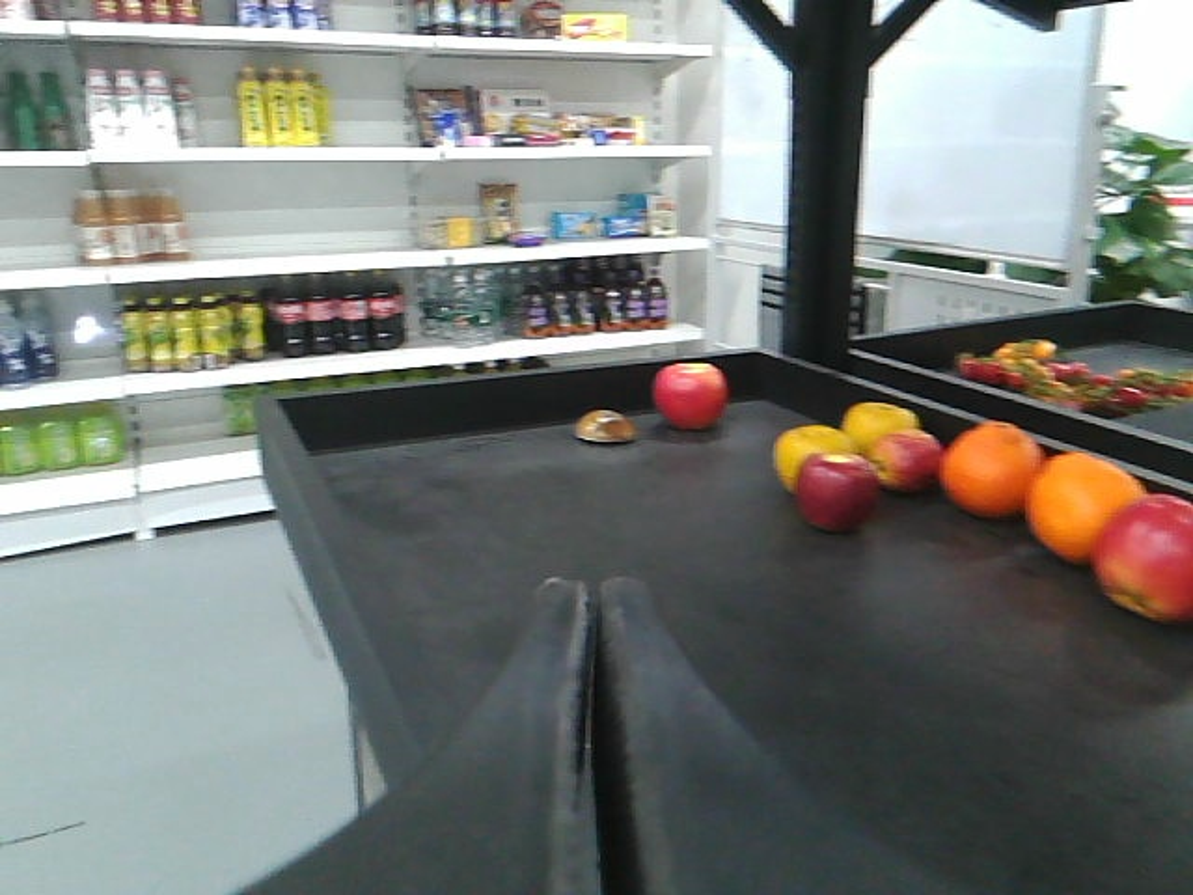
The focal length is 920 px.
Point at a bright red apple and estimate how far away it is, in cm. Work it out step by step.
Pixel: (905, 457)
Endpoints: (905, 429), (905, 491)
Size in pixels = 491 - 429 = 62 px
True size ~ 6.7 cm
Distance from the camera = focal length * true size / size in pixels = 920 * 6.7 / 62 = 99.4 cm
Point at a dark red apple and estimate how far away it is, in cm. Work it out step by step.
Pixel: (839, 489)
Endpoints: (796, 493), (878, 493)
Size in pixels = 878 - 796 = 82 px
True size ~ 7.7 cm
Distance from the camera = focal length * true size / size in pixels = 920 * 7.7 / 82 = 86.4 cm
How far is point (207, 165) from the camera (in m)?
2.689
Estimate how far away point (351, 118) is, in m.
2.846
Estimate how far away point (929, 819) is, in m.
0.519
